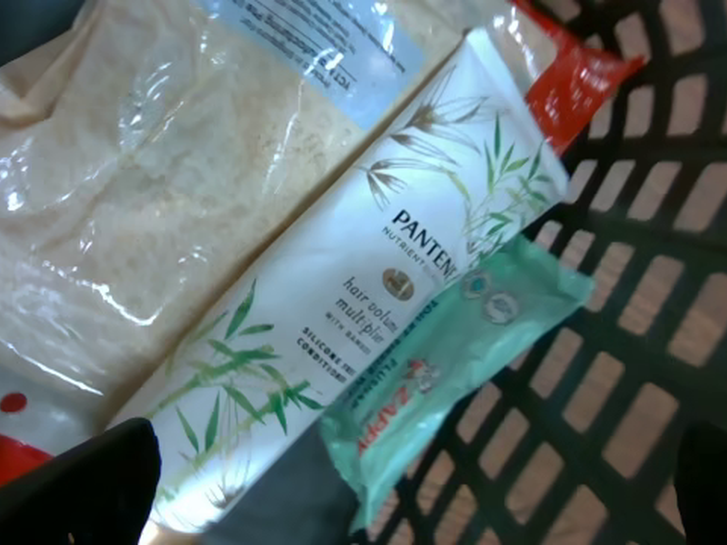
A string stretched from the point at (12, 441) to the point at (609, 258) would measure 22.1 centimeters.
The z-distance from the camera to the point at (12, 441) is 18.1 centimeters.
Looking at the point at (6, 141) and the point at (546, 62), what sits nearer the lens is the point at (6, 141).
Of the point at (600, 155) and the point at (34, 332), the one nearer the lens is the point at (34, 332).
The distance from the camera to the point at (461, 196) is 17.3 centimeters.
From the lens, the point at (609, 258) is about 17.2 centimeters away.
